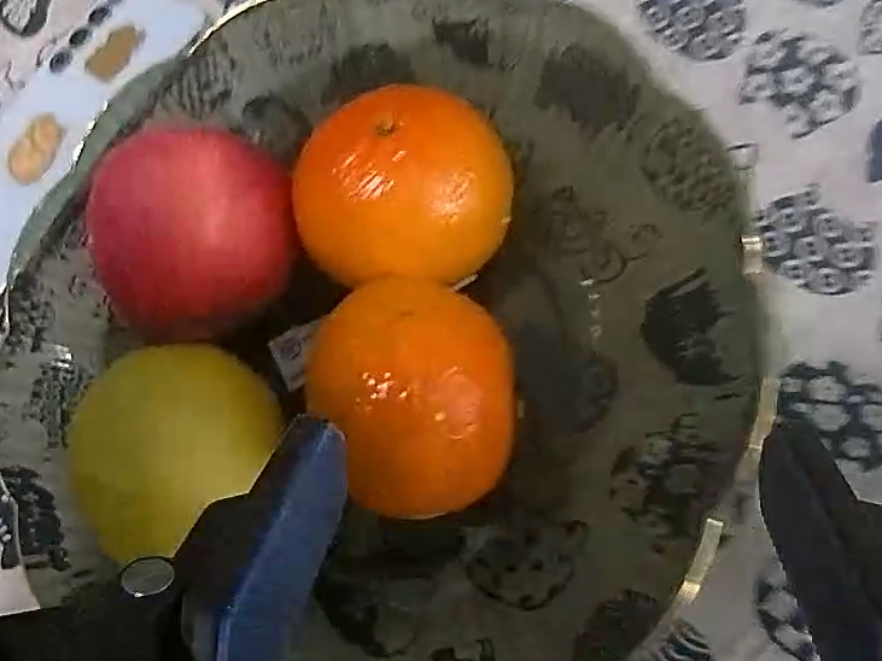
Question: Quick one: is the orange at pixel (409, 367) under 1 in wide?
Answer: no

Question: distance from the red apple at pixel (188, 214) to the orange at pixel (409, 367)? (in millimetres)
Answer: roughly 83 mm

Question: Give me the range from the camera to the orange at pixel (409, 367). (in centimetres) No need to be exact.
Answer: roughly 18 cm

